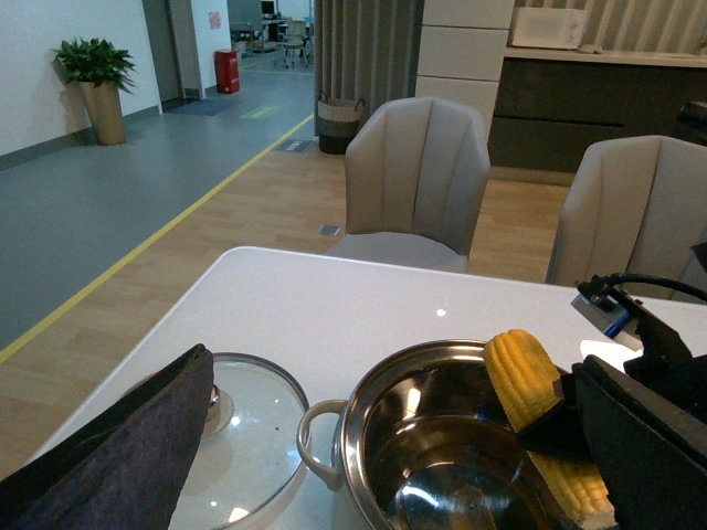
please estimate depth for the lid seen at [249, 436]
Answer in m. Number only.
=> 0.489
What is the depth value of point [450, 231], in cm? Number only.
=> 152.3
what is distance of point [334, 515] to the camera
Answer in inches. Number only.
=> 16.0
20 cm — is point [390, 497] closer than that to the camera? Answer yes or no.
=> No
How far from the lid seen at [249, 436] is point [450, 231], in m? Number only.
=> 1.174
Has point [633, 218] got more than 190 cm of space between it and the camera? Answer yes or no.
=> No
